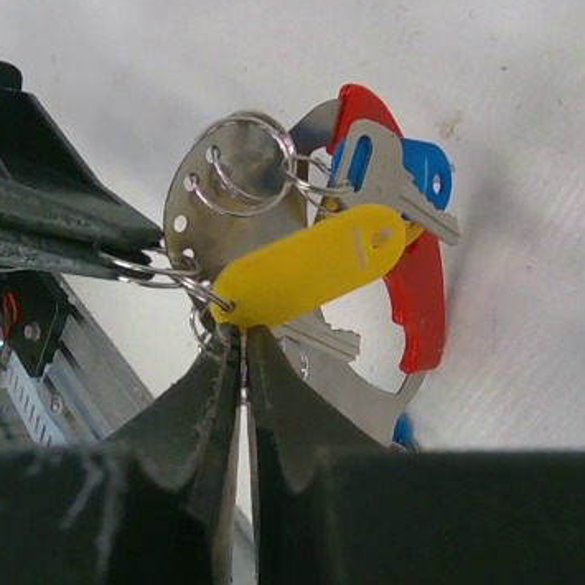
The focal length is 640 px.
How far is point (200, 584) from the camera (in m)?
0.061
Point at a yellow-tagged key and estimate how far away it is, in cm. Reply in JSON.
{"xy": [307, 269], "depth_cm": 14.4}
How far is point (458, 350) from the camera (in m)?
0.236
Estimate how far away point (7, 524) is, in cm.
3.2
